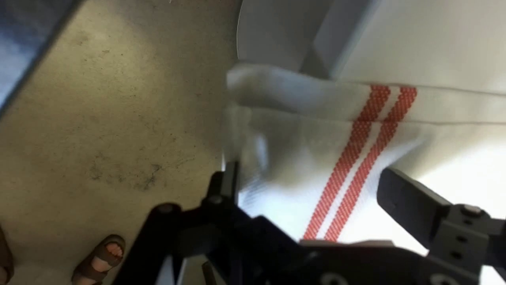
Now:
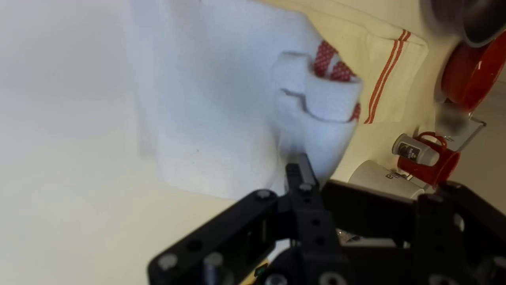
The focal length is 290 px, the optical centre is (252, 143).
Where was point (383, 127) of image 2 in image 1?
out of view
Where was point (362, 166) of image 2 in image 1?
out of view
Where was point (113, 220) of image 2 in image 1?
out of view
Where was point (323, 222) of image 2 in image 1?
on the gripper
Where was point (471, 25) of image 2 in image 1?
out of view
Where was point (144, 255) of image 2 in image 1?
out of view
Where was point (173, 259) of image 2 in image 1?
on the gripper
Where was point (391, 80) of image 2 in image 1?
out of view
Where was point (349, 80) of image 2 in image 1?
moved
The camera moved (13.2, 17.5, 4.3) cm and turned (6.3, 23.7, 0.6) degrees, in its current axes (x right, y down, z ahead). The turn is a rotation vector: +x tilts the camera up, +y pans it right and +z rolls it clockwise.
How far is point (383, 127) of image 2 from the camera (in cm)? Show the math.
In image 1: out of view, so can't triangulate
Depth by eye ≈ 49.7 cm
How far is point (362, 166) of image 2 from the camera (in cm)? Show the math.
In image 1: out of view, so can't triangulate
Depth by eye ≈ 50.7 cm
